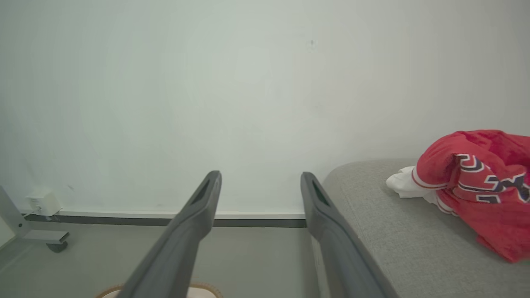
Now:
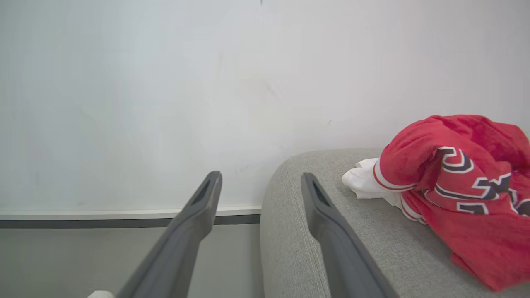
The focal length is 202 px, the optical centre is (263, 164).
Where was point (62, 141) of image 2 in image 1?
[157, 156]
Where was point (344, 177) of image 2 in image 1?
[388, 180]
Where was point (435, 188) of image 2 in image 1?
[458, 185]
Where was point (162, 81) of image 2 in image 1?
[234, 109]
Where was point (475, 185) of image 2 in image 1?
[486, 181]
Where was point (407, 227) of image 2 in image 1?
[442, 218]
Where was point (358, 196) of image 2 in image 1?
[401, 196]
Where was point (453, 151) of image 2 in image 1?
[467, 157]
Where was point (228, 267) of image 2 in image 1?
[283, 263]
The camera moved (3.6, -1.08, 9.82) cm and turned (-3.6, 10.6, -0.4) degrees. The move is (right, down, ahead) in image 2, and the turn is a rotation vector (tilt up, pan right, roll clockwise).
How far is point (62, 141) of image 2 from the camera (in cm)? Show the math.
In image 1: (157, 156)
Lens distortion: too large to triangulate
Depth by eye ≈ 48.2 cm
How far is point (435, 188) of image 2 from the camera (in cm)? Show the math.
In image 1: (458, 185)
Lens distortion: too large to triangulate
Depth by eye ≈ 16.8 cm
